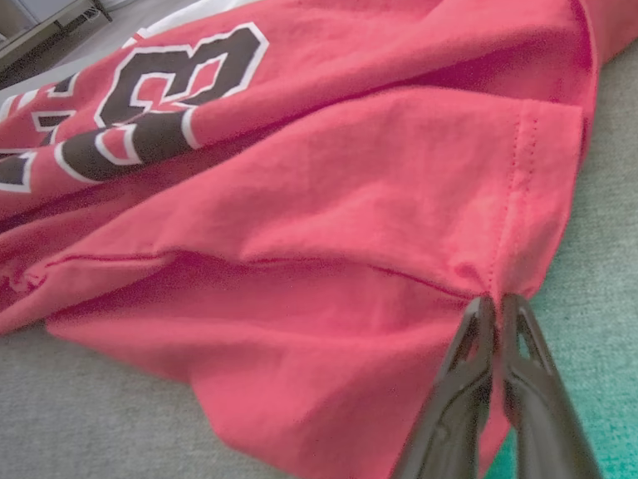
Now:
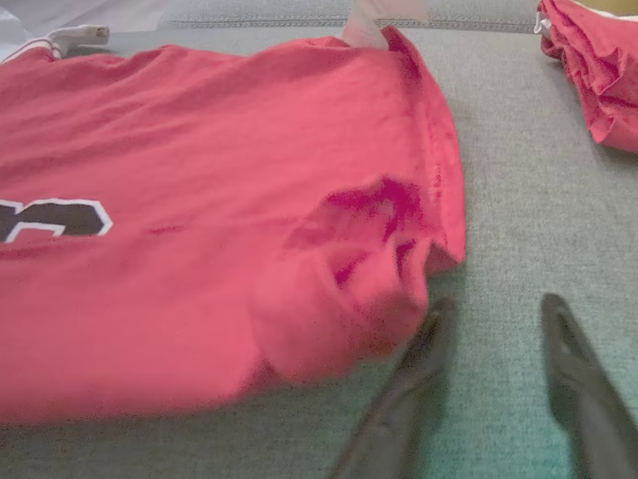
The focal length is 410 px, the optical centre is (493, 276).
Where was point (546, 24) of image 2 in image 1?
out of view
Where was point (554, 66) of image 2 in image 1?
out of view
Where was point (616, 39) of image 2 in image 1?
out of view
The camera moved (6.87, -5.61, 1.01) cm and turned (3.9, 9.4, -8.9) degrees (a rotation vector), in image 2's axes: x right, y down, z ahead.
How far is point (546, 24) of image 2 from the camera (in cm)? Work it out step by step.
Same point in image 1: out of view, so can't triangulate
Estimated depth ~ 26.4 cm
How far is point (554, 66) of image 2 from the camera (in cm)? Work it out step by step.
Same point in image 1: out of view, so can't triangulate
Estimated depth ~ 28.4 cm
